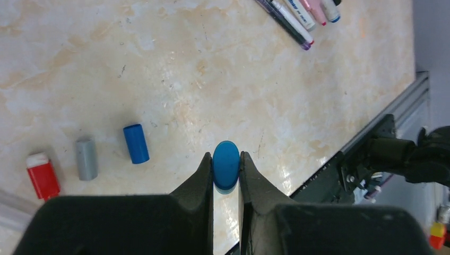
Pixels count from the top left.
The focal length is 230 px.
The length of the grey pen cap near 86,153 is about 0.031 m.
